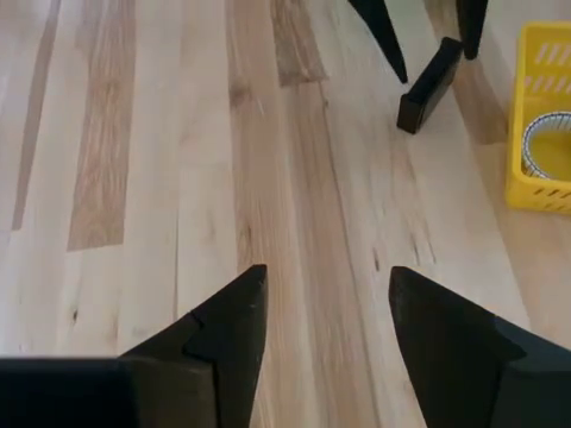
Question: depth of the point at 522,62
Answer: ~22.5 cm

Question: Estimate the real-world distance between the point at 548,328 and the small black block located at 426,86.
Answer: ~16.7 cm

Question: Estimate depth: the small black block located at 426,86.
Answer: ~25.6 cm

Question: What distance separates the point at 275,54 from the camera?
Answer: ~33.5 cm

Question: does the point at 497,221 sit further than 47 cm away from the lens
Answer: no

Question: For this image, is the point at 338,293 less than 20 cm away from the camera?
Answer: no

